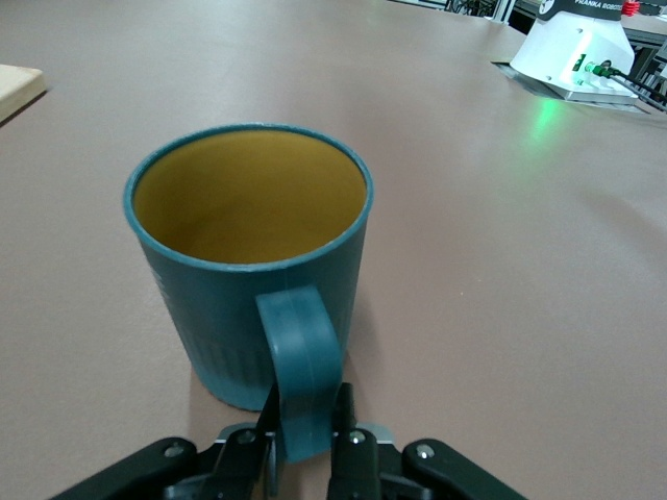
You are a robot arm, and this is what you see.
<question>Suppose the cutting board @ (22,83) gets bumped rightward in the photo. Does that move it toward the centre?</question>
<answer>yes</answer>
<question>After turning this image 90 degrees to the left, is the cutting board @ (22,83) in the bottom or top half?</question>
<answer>bottom</answer>
